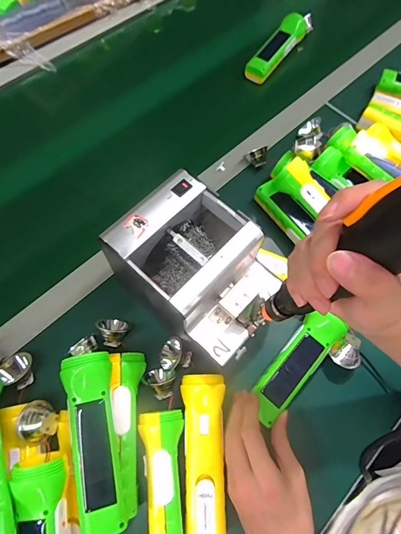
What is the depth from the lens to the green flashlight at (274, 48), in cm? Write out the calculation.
Opposite edges: (309, 13), (248, 80)
Actual size across the view: about 17.9 cm
Apparent size = sqrt((309 - 248)^2 + (80 - 13)^2) = 91 px
Focal length: about 330 px
Distance = focal length * actual size / apparent size = 330 * 17.9 / 91 = 64.9 cm
